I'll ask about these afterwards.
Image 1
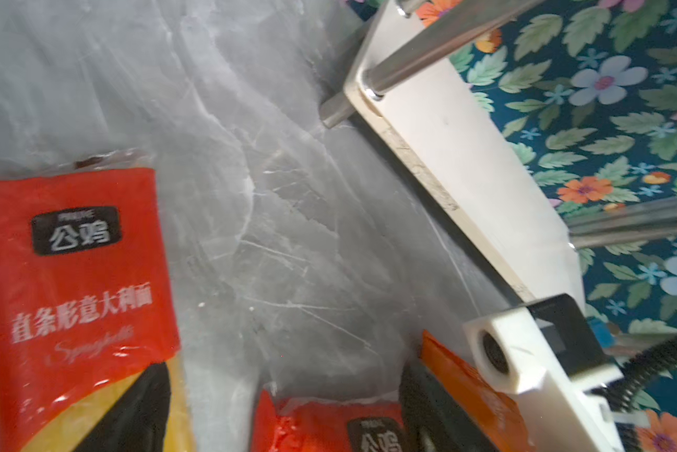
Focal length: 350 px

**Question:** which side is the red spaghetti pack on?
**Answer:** Left.

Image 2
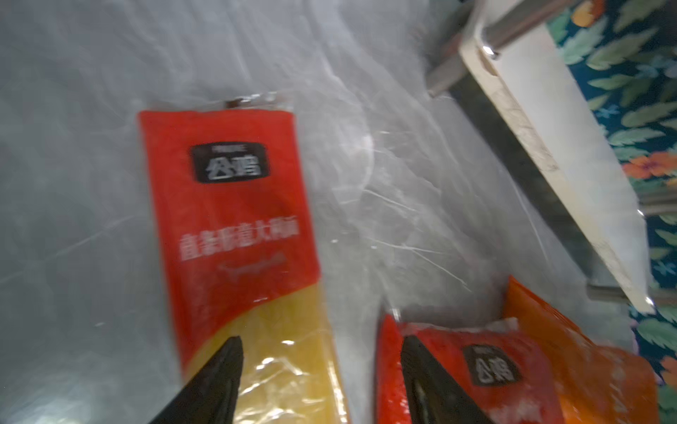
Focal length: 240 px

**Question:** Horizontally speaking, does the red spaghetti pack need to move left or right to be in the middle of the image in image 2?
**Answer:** Right.

